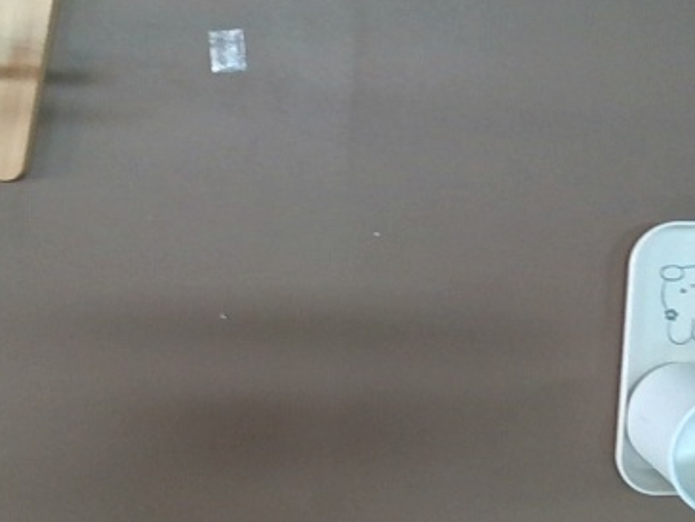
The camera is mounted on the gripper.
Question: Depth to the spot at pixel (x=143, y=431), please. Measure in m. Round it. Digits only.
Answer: 0.57

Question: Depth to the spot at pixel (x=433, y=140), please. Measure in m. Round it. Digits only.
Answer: 0.56

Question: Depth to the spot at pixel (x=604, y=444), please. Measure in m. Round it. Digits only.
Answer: 0.60

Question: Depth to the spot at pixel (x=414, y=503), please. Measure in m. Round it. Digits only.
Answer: 0.59

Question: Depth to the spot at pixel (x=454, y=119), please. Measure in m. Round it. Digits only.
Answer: 0.56

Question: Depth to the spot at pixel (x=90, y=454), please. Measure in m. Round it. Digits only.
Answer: 0.56

